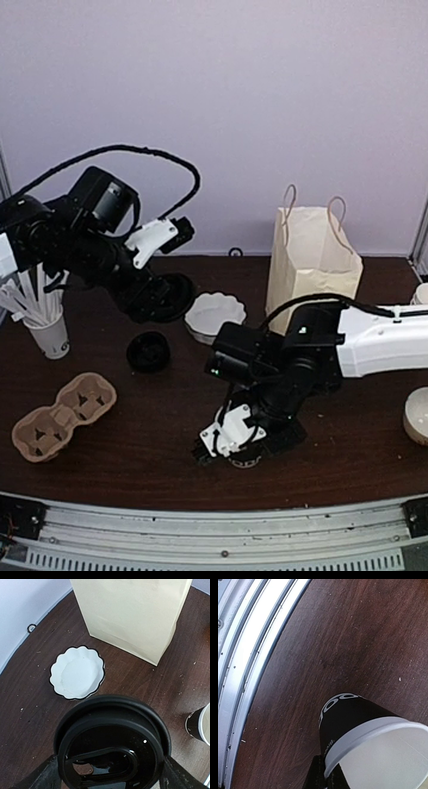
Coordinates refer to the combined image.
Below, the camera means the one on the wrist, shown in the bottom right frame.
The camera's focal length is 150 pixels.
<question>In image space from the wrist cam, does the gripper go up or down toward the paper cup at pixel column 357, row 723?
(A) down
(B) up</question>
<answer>(B) up</answer>
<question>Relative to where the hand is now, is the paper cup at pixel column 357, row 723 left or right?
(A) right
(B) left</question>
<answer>(A) right</answer>
